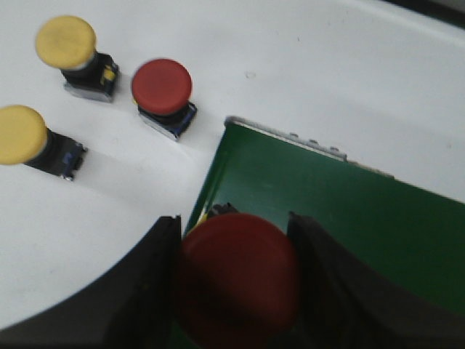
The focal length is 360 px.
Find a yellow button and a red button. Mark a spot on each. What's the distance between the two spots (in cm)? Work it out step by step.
Yellow button: pixel (23, 129), depth: about 21.7 cm
Red button: pixel (162, 83), depth: about 22.8 cm
Offset in the image plane: about 8.7 cm
Depth offset = 22.8 - 21.7 = 1.1 cm
Straight-line distance = sqrt(offset in the image plane^2 + depth offset^2) = sqrt(8.7^2 + 1.1^2) = 8.8 cm
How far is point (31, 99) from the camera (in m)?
0.300
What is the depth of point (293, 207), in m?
0.220
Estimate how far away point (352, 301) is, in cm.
7.5
